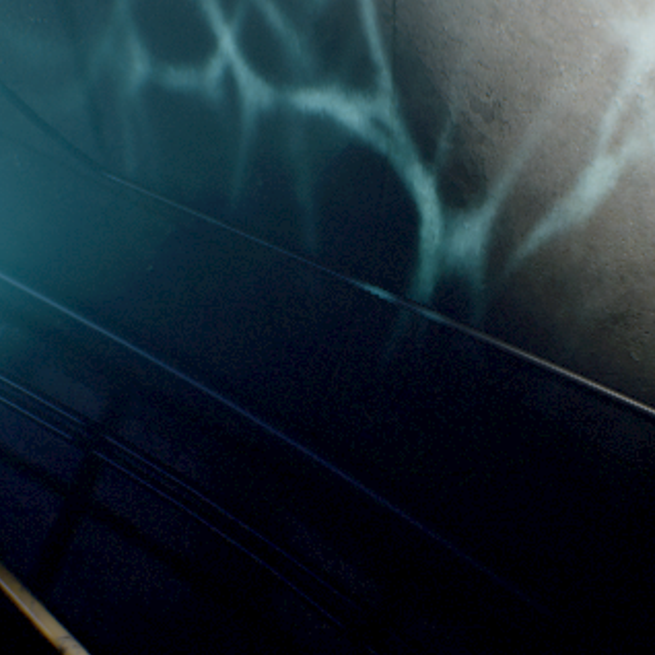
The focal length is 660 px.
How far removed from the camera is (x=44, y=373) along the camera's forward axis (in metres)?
3.67

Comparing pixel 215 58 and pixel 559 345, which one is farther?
pixel 215 58

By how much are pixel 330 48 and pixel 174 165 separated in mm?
995

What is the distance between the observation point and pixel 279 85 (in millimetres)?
2897

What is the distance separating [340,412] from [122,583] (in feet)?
4.85

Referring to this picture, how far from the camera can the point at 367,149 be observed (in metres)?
2.78

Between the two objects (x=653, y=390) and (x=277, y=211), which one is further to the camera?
(x=277, y=211)

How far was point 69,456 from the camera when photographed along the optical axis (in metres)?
3.58

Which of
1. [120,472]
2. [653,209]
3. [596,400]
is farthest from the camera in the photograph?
[120,472]

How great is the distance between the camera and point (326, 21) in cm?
265

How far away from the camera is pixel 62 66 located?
3.46m

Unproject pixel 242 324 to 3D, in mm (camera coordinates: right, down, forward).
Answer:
(-377, 8, 3242)

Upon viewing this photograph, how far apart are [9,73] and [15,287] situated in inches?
39.1

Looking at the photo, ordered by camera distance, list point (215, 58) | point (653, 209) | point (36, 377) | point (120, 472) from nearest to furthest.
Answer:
point (653, 209) < point (215, 58) < point (120, 472) < point (36, 377)

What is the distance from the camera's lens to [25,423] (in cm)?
369

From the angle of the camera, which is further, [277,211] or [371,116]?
[277,211]

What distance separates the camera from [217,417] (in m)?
3.28

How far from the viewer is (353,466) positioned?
9.19ft

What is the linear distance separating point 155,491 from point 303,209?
1.52m

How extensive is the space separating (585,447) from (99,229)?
2.56 meters

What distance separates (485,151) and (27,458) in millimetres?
2790

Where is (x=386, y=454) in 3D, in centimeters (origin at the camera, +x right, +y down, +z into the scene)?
(26, 56, 282)

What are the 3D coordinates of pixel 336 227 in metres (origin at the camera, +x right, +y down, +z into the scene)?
(0.06, -0.41, 2.96)
